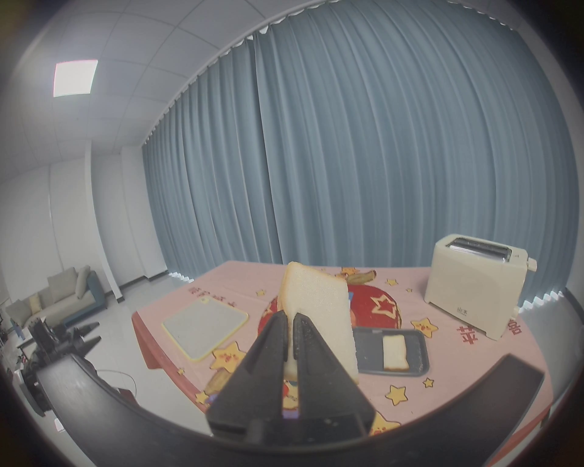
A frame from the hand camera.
[request] Can you tell how far the bread located at (319,304) is from the camera, in mm? No need to be exact. Number only.
[reply] 96
[request] the depth at the spot at (363,353), in mm? No need to be exact. Number only.
[reply] 236
[request] how far between the bread located at (319,304) and the spot at (310,208)
In mm, please. No need to be exact. Number only.
[reply] 1076
